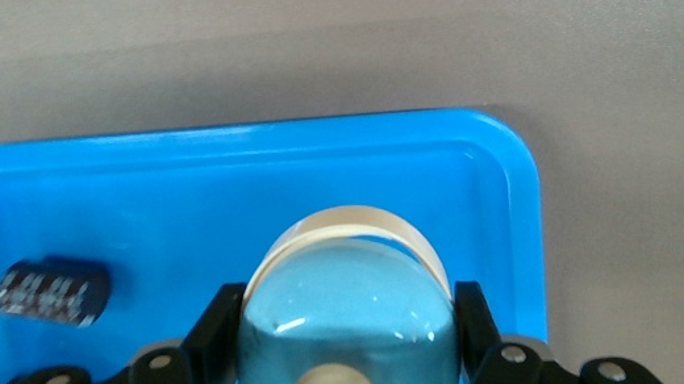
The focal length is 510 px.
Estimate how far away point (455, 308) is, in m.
0.14
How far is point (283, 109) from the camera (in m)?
0.27
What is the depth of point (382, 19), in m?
0.25
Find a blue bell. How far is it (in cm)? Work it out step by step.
Pixel: (350, 328)
Edges: (241, 318), (454, 318)
Span in pixels = 454 - 241 = 213 px
Actual span ≈ 5.3 cm
Depth = focal length * actual span / span in pixels = 510 * 5.3 / 213 = 12.7 cm
